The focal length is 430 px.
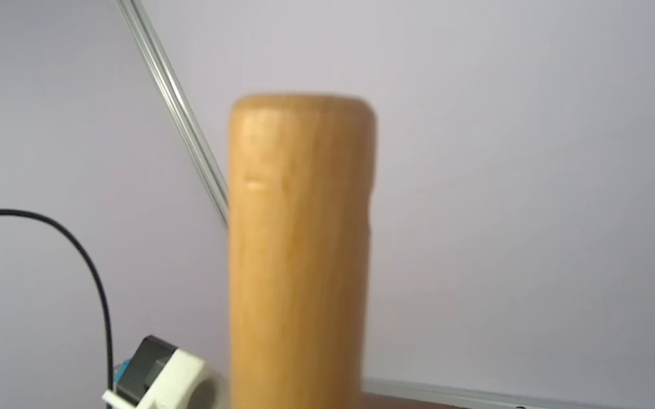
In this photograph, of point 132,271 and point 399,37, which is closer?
point 399,37

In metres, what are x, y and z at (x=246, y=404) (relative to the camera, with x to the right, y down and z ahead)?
(-0.013, 0.029, 0.064)

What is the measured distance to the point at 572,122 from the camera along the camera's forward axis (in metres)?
0.44

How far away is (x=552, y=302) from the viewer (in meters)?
0.51

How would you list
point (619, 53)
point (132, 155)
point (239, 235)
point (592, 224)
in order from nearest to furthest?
point (239, 235)
point (619, 53)
point (592, 224)
point (132, 155)

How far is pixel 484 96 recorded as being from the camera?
1.558ft

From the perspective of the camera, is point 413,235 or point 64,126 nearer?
point 413,235

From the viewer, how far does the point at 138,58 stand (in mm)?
745

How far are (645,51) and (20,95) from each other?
745mm

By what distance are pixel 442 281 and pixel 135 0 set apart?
66.0cm

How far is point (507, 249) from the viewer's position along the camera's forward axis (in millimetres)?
518

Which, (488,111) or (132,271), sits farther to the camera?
(132,271)

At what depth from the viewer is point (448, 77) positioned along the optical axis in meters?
0.49

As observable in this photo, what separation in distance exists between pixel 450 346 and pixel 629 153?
1.016 feet

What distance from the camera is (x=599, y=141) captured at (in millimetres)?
432

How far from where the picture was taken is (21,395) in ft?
1.76

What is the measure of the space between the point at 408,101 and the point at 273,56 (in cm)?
21.0

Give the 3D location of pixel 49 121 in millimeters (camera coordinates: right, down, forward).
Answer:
(-433, -121, 631)

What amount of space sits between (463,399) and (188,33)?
0.67 m

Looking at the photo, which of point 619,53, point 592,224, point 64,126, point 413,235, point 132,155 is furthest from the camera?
point 132,155

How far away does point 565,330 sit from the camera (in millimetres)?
511

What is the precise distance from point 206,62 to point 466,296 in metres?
0.52

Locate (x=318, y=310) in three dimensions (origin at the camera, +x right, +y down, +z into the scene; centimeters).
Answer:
(-0.1, 1.4, 6.1)
